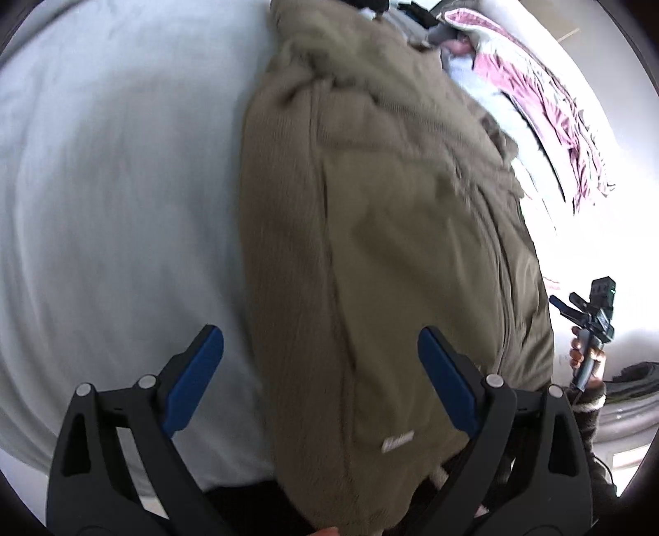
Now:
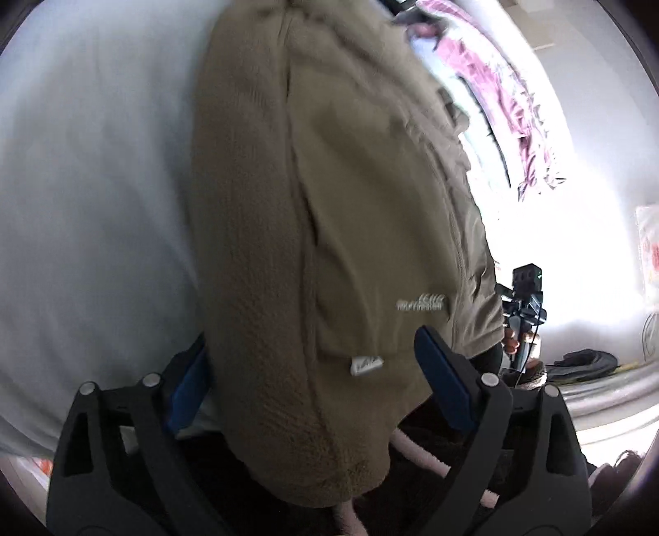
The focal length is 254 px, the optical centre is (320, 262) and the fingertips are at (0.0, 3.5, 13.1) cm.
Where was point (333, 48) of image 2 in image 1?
[368, 113]
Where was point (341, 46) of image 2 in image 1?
[376, 107]
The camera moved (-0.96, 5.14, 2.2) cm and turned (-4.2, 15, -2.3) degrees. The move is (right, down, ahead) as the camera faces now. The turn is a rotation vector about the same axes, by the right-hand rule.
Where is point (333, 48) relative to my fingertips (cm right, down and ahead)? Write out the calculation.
Same point in image 1: (368, 113)
Lens distortion: too large to triangulate
Estimated depth ≈ 15.8 cm
Right of the camera ≈ 1.1 cm
Down from the camera ≈ -18.2 cm
Offset = (right, down, depth) − fingertips = (1.1, -18.2, 15.8) − (0.0, 3.5, 13.1) = (1.1, -21.7, 2.7) cm
Between the fingers? no
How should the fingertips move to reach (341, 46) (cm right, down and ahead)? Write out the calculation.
Same point in image 1: (376, 107)
Lens distortion: too large to triangulate
Estimated depth ≈ 16.9 cm
Right of the camera ≈ 1.9 cm
Down from the camera ≈ -19.8 cm
Offset = (right, down, depth) − fingertips = (1.9, -19.8, 16.9) − (0.0, 3.5, 13.1) = (1.9, -23.3, 3.8) cm
Between the fingers? no
